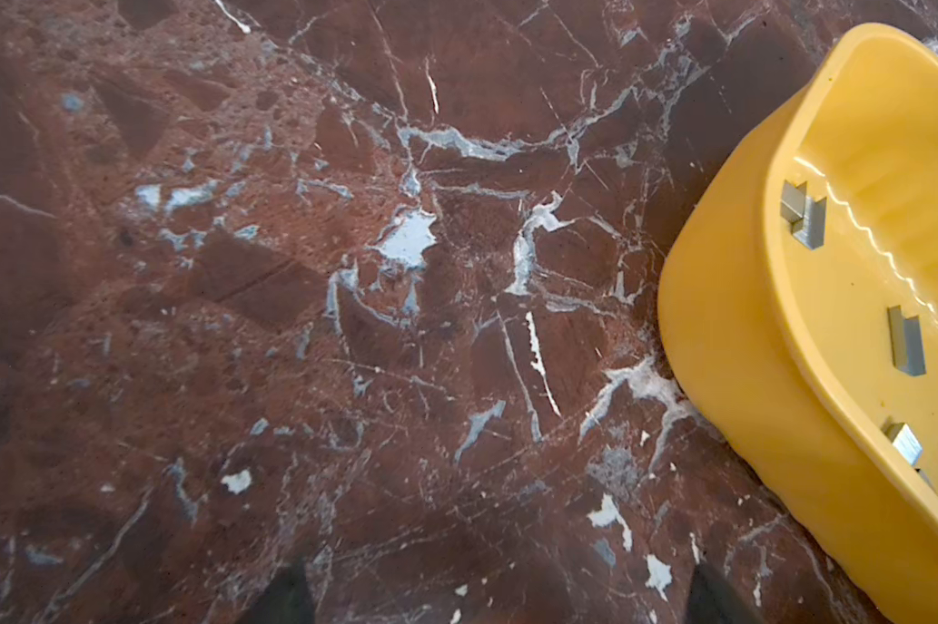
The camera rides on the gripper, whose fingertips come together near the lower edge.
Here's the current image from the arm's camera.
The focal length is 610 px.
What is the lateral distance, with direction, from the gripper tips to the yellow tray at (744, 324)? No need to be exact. Just about 7 cm right.
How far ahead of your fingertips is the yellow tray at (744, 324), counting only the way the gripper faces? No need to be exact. About 9 cm, forward only.
